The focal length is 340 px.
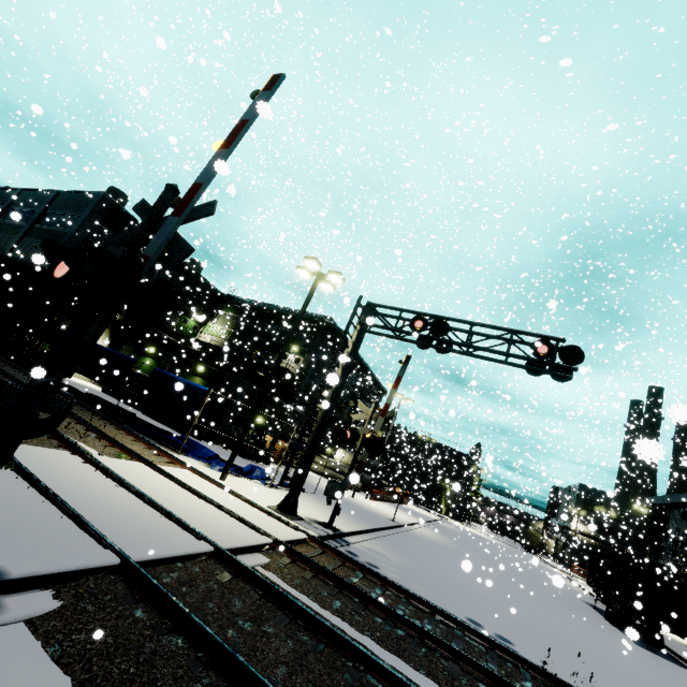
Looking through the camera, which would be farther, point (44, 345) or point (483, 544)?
point (483, 544)

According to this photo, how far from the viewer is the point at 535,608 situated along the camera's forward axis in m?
16.0

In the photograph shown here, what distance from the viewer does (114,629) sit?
395 centimetres

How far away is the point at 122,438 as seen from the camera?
13586mm

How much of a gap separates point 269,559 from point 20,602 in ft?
16.9

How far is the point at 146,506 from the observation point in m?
7.59

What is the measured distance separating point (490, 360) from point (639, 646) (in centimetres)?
1823

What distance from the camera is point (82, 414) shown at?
14.6m

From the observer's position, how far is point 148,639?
3.98 metres

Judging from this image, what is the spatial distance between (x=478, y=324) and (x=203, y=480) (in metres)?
11.3

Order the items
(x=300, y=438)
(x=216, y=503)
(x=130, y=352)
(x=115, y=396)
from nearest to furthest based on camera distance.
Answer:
(x=216, y=503)
(x=300, y=438)
(x=115, y=396)
(x=130, y=352)

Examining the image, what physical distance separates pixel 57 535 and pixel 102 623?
180 cm

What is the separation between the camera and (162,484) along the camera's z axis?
31.6ft

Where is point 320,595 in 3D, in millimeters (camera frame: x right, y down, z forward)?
(-495, 5396, 7363)

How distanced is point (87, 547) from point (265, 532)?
183 inches

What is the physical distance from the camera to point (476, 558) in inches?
965

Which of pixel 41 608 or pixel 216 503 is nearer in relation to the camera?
pixel 41 608

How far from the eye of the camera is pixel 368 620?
23.1 ft

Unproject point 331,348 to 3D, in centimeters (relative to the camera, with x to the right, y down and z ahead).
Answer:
(-136, 53, 3778)

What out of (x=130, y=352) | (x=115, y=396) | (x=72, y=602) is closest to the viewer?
(x=72, y=602)

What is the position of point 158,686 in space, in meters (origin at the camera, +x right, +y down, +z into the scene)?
(-1.88, 3.48, 3.49)

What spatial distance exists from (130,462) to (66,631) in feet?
25.2

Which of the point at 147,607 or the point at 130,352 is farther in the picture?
the point at 130,352
